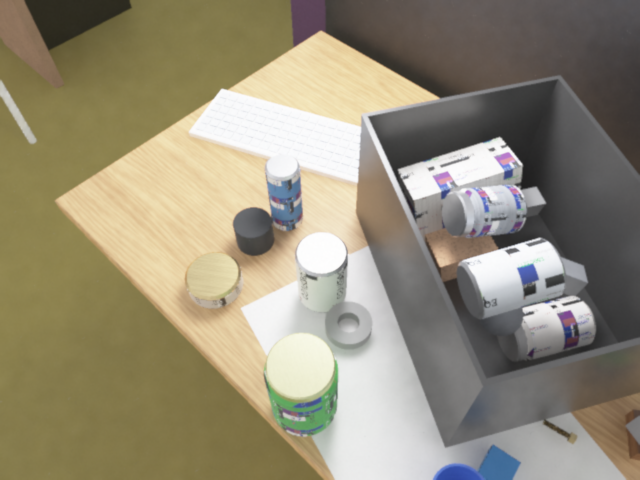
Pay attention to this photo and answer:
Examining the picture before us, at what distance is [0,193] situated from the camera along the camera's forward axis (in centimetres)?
209.5

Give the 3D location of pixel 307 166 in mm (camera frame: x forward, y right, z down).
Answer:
(992, -22, -130)

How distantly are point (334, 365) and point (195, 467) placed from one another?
41.62 inches

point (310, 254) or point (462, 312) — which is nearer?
point (310, 254)

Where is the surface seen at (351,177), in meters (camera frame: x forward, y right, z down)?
(0.975, 0.055, -0.109)

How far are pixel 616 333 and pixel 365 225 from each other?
396mm

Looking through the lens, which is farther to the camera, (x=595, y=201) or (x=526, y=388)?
(x=595, y=201)

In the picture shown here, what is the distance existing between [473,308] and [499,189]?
0.595ft

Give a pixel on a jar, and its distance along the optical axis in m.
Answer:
[302, 383], 0.634 m

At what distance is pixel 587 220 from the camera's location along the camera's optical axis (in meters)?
0.810

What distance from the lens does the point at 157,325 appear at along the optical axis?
1770 mm

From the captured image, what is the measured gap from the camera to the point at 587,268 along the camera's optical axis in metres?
0.835

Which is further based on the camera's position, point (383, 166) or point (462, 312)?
point (462, 312)

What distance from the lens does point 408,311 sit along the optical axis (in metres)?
0.753

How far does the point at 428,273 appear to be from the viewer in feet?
2.077

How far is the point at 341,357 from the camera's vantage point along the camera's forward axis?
0.798 m

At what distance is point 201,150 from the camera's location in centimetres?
103.7

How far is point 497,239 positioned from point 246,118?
1.667ft
